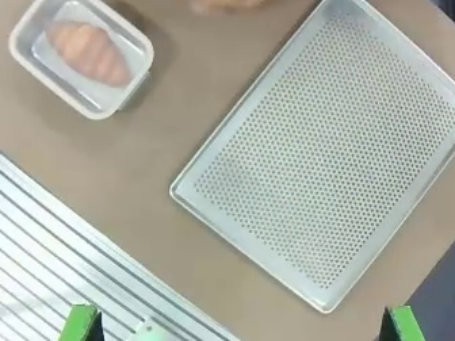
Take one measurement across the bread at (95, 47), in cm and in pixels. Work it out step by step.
Real span ≈ 6.9 cm
Edge pixels: (74, 70), (108, 35)
Apparent span = √((108 - 74)² + (70 - 35)²) = 49 px
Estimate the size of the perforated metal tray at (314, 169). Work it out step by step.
Real span ≈ 41.0 cm
Edge pixels: (246, 255), (415, 44)
Apparent span = √((415 - 246)² + (255 - 44)²) = 270 px
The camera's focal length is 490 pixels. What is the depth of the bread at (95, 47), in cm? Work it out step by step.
Depth = focal length × real span / apparent span = 490 × 6.9 / 49 = 69.0 cm
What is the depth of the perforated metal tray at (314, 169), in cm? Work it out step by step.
Depth = focal length × real span / apparent span = 490 × 41.0 / 270 = 74.4 cm
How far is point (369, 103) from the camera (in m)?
0.709
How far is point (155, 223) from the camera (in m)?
0.707
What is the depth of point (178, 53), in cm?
69.0
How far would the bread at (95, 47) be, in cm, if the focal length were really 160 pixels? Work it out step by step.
Depth = focal length × real span / apparent span = 160 × 6.9 / 49 = 22.5 cm
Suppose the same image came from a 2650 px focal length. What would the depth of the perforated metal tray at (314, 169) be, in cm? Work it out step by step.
Depth = focal length × real span / apparent span = 2650 × 41.0 / 270 = 402.4 cm
